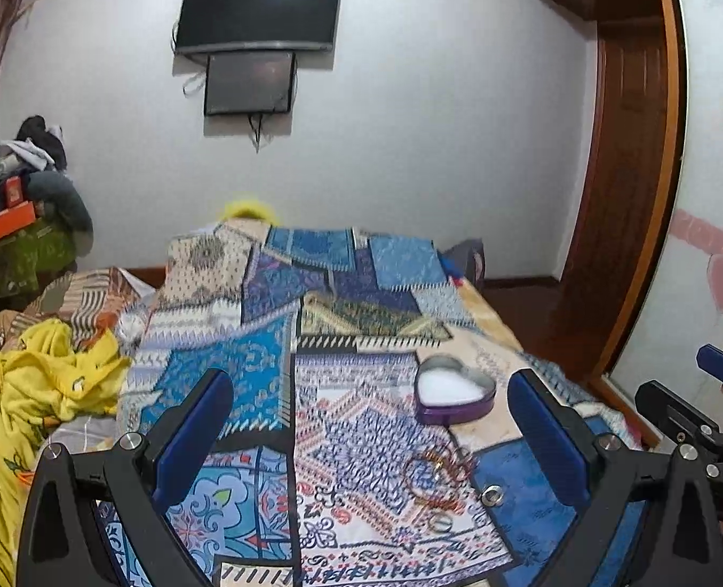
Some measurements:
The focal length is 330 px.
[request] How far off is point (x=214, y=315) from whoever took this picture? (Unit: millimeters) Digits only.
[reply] 582
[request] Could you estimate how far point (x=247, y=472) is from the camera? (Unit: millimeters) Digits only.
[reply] 238
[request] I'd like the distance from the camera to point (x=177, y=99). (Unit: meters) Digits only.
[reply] 1.133
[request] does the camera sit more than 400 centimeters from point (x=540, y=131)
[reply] No.
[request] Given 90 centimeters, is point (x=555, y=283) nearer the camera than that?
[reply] No.
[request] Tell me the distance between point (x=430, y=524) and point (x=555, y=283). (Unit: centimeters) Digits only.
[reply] 237.5
